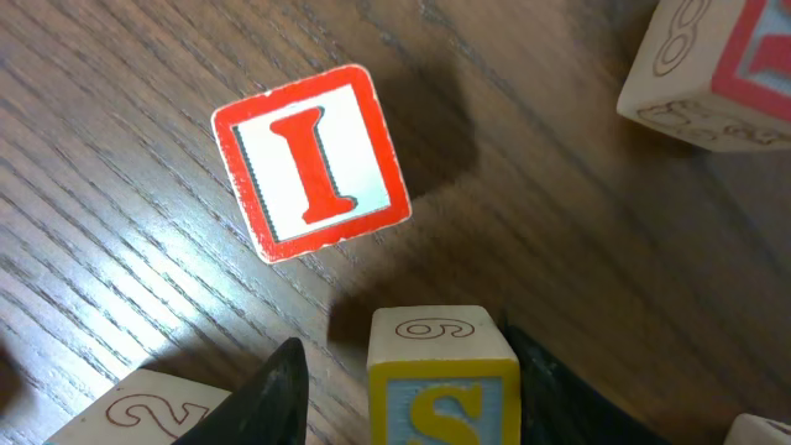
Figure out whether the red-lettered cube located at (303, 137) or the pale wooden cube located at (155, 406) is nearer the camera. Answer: red-lettered cube
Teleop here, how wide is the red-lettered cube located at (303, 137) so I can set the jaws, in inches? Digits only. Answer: 1.2
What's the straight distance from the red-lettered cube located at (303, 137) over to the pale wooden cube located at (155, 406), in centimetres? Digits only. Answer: 7.6
